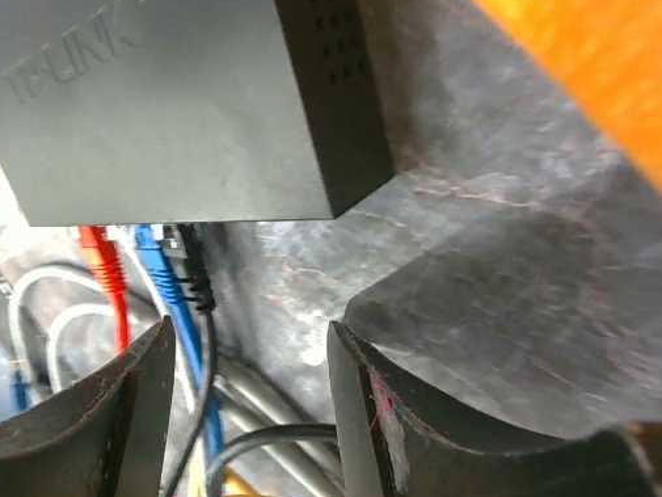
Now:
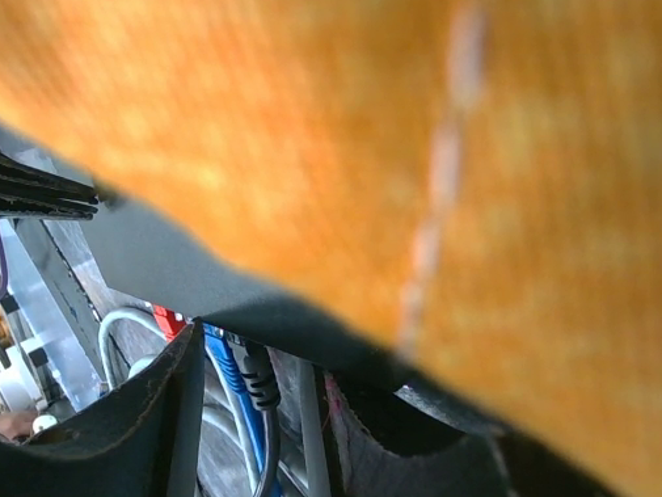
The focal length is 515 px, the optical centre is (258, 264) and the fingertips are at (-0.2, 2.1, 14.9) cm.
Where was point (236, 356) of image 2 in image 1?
[173, 262]
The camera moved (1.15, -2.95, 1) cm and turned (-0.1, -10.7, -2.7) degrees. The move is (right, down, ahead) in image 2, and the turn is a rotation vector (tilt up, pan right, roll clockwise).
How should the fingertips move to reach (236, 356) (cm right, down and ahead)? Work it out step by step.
Match in image 1: (173, 262)
Lens distortion: small
Corrected for the turn = (173, 262) rotated by (0.1, 10.7, 2.7) degrees = (270, 259)
Disparity in y = 259 − 356 = -97 px
Pixels from centre = 259 − 264 = -5 px
Depth = (focal length × move down − pixels from centre × move ahead) ÷ disparity = (515 × (-2.95) − (-5) × 1) ÷ (-97) = (-1519.25 − (-5)) ÷ (-97) = -1514.25 ÷ (-97) = 15.6 cm
Right of the camera = (x − centre x) × depth ÷ focal length = (236 − 258) × 15.6 ÷ 515 = -0.7 cm
Down from the camera = (y − centre y) × depth ÷ focal length = (356 − 264) × 15.6 ÷ 515 = 2.8 cm
Offset = (right, down, depth) − fingertips = (-0.7, 2.8, 15.6) − (-0.2, 2.1, 14.9) = (-0.5, 0.7, 0.7) cm
Is that point where the fingertips would close? maybe
